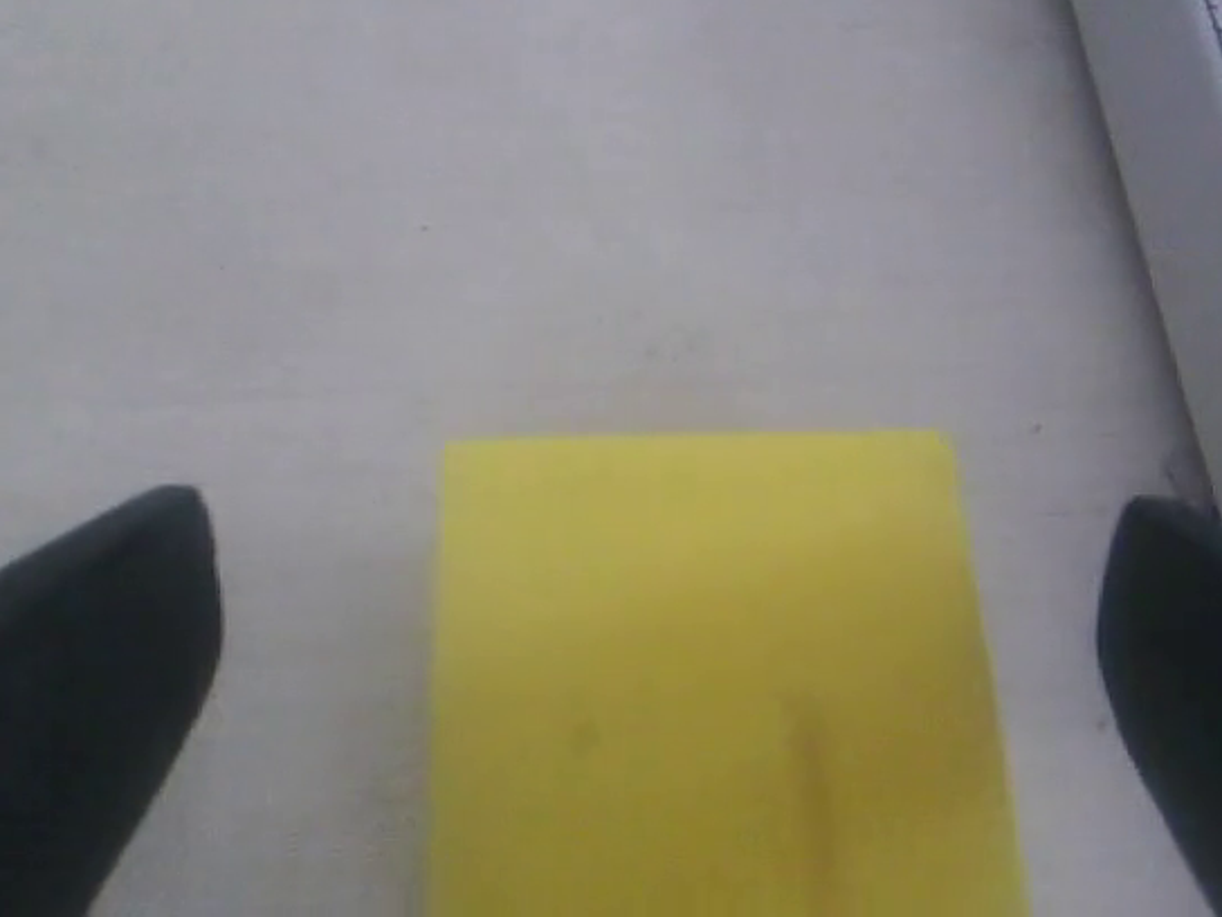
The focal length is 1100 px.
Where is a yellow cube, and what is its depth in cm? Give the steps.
Location: (719, 670)
Opposite edges: (432, 674), (991, 674)
Span in pixels = 991 − 432 = 559 px
Physical span ≈ 6.0 cm
Depth = focal length × physical span ÷ span in pixels = 1100 × 6.0 ÷ 559 = 11.8 cm
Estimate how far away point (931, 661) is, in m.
0.121
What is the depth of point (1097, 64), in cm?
22.6
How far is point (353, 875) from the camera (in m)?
0.154
